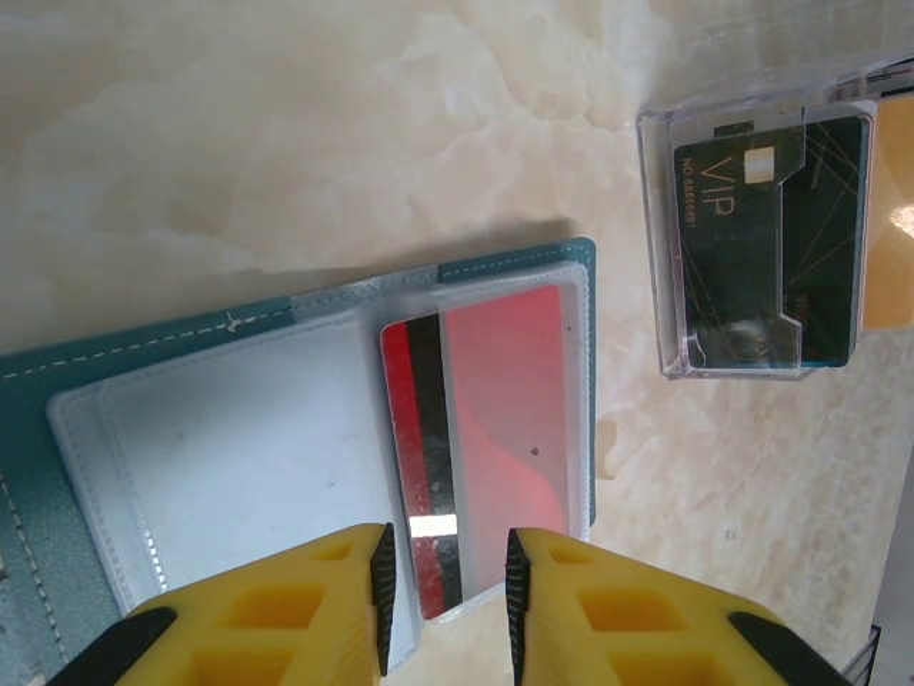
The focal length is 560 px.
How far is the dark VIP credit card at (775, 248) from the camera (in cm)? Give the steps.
True span ≈ 8.4 cm
Endpoints: (771, 131), (780, 365)
Apparent span = √((780 - 771)² + (365 - 131)²) = 234 px
Distance from the camera = focal length × true span / apparent span = 560 × 8.4 / 234 = 20.1 cm
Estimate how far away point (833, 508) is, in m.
0.435
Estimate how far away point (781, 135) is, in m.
0.179
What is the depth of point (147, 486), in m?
0.103
